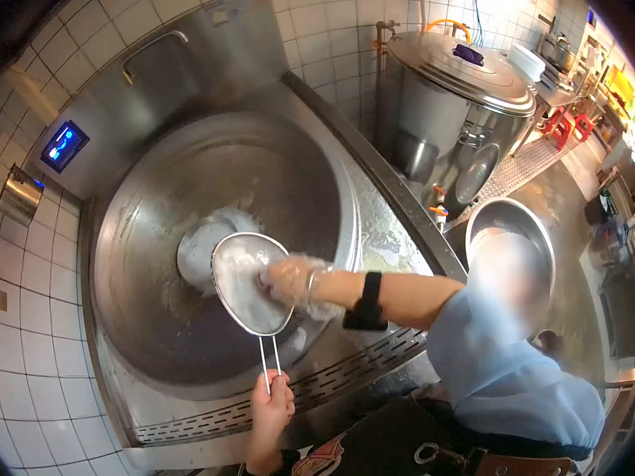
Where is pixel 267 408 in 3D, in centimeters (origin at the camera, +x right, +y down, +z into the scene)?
(-6.8, 23.7, 27.4)

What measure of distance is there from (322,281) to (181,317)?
58.9 centimetres

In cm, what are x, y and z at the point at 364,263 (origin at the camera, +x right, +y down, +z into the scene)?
(10.6, 5.8, 53.8)

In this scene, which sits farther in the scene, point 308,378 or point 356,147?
point 356,147

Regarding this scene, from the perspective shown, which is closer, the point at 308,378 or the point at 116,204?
the point at 308,378

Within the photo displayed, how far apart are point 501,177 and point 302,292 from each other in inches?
69.56

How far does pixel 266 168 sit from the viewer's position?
77.3 centimetres

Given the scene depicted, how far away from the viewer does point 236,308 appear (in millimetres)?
362

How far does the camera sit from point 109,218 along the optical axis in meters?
0.645

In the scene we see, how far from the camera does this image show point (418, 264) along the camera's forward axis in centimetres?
52.3

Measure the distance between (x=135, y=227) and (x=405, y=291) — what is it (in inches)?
35.91

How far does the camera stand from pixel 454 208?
45.09 inches

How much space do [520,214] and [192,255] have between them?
1623 millimetres

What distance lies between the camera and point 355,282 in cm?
31.5

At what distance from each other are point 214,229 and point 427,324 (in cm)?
71.5

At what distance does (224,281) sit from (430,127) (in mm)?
898

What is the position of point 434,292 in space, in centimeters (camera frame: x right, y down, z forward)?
(14.8, 6.7, 27.6)

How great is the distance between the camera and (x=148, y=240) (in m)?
0.750

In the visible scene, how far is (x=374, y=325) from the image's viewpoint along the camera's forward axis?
346mm

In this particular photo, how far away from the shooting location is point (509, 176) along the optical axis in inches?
53.38
